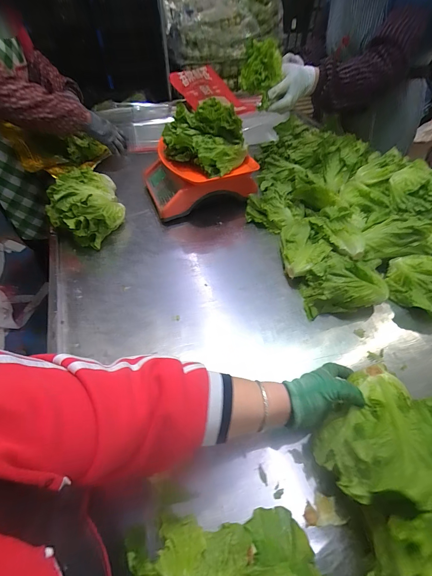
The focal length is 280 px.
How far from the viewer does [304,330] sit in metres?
0.564

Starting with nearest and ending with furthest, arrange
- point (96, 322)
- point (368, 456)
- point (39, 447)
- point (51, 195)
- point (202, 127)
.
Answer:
1. point (39, 447)
2. point (368, 456)
3. point (96, 322)
4. point (51, 195)
5. point (202, 127)

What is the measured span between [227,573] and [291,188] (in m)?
0.748

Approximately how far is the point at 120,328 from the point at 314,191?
0.560m

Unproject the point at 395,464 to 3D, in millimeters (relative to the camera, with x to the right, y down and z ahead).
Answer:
(203, 200, 315)

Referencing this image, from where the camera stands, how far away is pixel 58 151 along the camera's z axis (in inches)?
37.67

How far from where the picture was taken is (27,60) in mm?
947

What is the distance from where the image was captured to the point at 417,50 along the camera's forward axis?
74.7cm

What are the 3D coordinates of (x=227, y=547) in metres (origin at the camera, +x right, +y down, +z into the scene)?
(0.014, 0.319, 0.341)

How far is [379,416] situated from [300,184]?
55.1cm

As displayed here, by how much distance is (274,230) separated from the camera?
758mm

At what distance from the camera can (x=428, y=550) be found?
0.793 ft

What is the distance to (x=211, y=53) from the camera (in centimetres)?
173.2

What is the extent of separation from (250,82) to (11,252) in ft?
6.467

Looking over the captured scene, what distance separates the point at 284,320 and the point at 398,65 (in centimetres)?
76.1

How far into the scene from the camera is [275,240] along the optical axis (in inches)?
29.05

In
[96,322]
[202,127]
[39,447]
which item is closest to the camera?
[39,447]

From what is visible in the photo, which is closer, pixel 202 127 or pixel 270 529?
pixel 270 529

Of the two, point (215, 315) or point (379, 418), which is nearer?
point (379, 418)

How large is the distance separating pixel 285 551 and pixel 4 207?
1293 mm

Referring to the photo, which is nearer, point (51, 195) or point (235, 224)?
point (51, 195)

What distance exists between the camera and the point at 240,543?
1.127ft

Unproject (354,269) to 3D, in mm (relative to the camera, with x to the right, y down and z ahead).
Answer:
(281, -39, 564)
